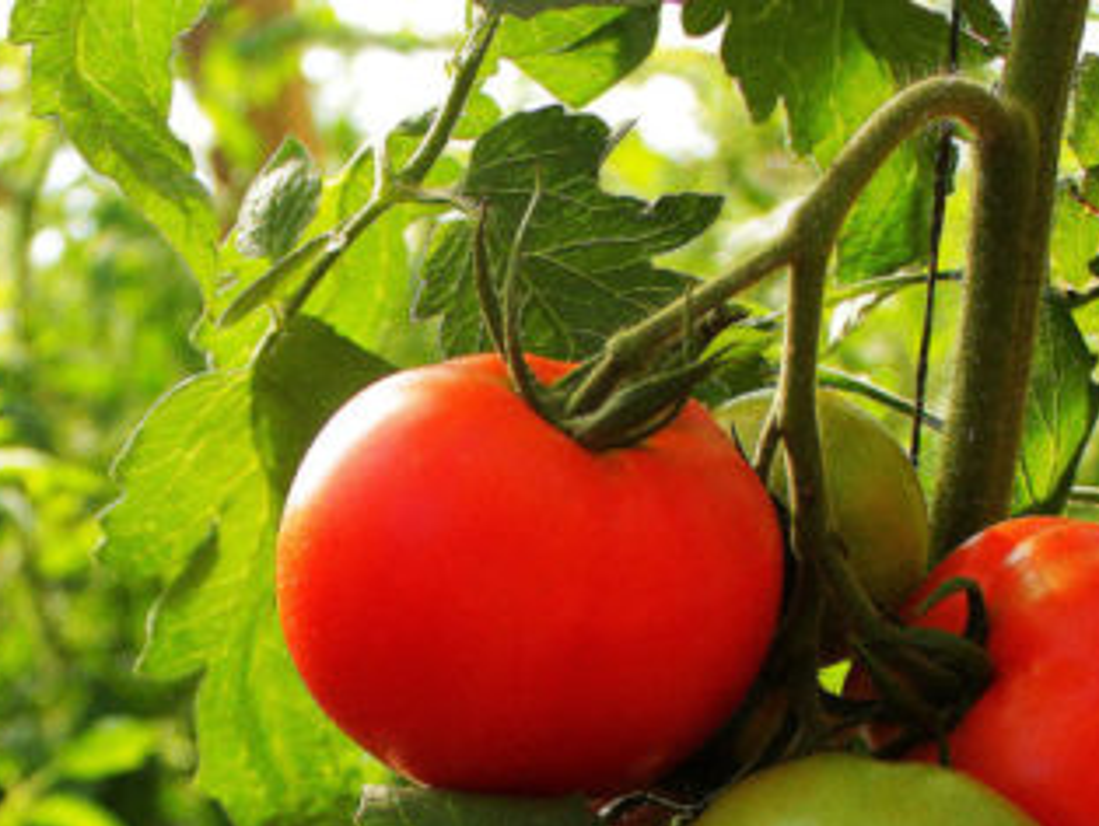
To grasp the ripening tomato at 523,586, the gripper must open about 2.9 inches.
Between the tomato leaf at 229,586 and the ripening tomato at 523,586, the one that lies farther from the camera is the tomato leaf.
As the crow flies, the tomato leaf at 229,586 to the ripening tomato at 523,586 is 4.7 inches.
